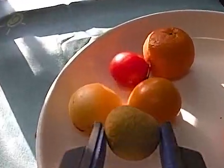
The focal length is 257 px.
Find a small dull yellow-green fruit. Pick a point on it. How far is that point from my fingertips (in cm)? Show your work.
Where the fingertips would meet: at (130, 130), depth ≈ 13.1 cm
Small dull yellow-green fruit: at (131, 133), depth ≈ 11.0 cm
Forward = object depth − fingertip depth = 11.0 − 13.1 = -2.1 cm
Right of the fingertips ≈ 0.0 cm
Down from the fingertips ≈ -0.4 cm
Distance = √(forward² + right² + down²) = √((-2.1)² + 0.0² + (-0.4)²) = 2.1 cm
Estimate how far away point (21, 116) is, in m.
0.20
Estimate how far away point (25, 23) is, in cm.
29.8
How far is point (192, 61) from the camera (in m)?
0.22
